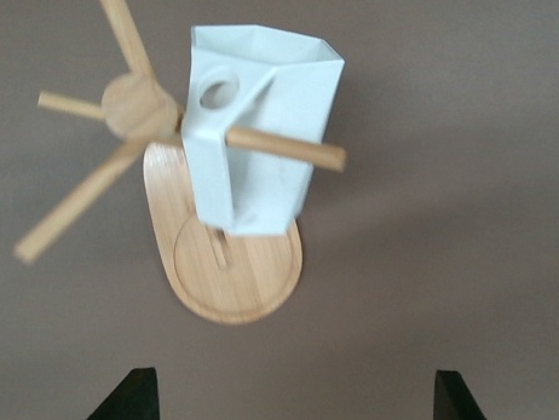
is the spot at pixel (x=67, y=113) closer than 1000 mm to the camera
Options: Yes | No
Yes
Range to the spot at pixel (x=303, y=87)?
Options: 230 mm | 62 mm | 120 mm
230 mm
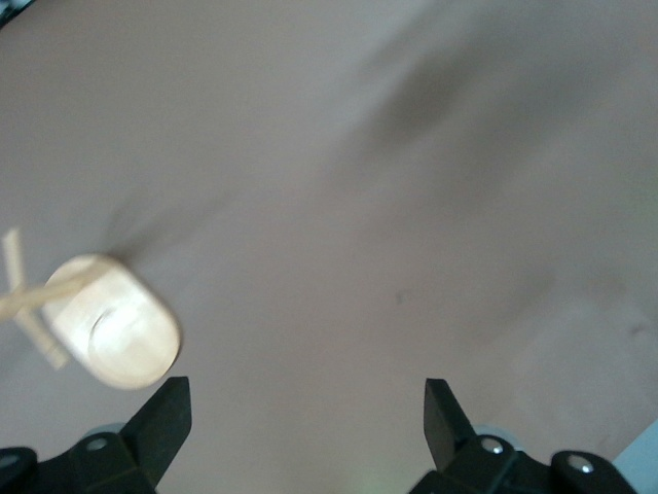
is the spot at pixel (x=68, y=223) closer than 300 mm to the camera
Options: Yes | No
No
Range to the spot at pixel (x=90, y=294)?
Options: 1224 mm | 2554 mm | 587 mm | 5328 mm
587 mm
